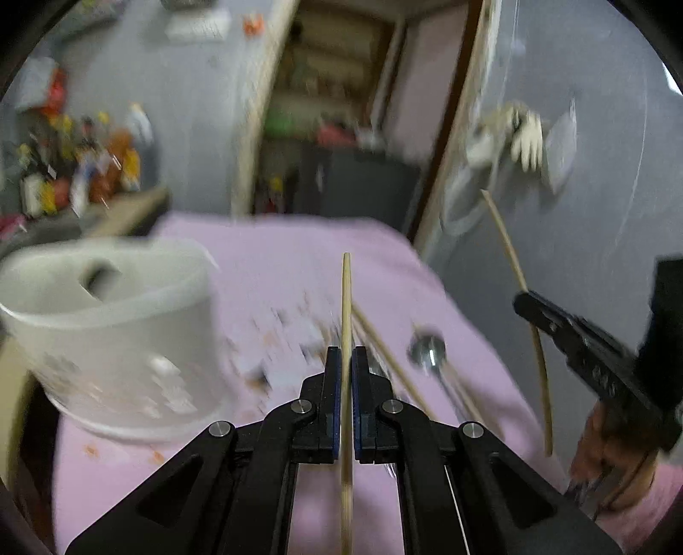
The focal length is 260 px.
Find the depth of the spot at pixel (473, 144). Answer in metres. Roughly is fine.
It's roughly 0.70 metres from the lens.

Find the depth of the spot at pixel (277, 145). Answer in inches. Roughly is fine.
Somewhere near 69 inches.

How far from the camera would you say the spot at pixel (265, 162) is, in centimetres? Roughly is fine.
Roughly 180 centimetres from the viewpoint.

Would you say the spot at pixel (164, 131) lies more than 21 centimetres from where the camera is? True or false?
true

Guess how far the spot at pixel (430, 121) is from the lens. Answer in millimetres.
It's about 1153 millimetres away.

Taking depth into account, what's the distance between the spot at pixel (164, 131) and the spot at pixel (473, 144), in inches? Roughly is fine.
Somewhere around 37 inches.

